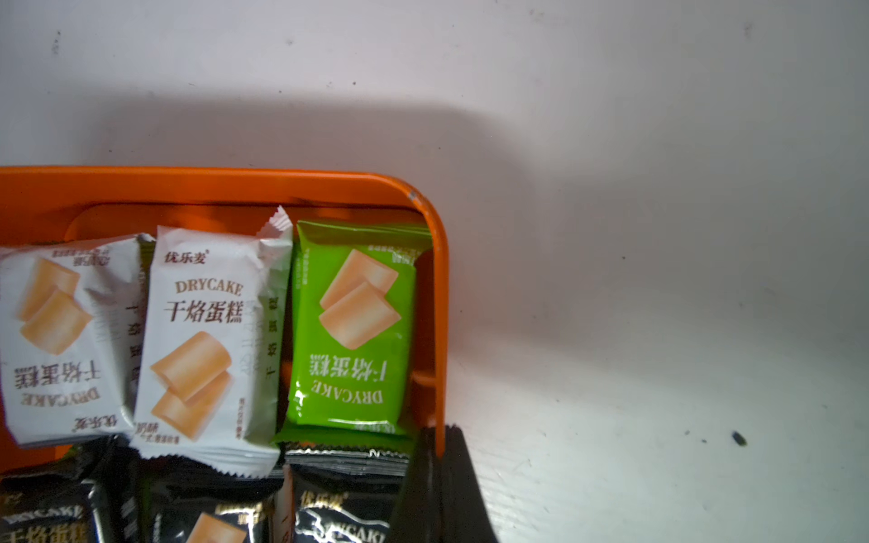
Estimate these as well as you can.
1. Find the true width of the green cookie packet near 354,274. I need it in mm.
39 millimeters
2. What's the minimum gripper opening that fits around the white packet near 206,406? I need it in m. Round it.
0.04 meters
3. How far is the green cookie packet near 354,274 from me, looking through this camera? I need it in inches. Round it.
4 inches
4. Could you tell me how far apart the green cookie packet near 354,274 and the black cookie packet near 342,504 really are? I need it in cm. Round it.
7 centimeters
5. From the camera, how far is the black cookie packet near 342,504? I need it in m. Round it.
0.10 meters
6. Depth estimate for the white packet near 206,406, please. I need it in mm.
95 millimeters
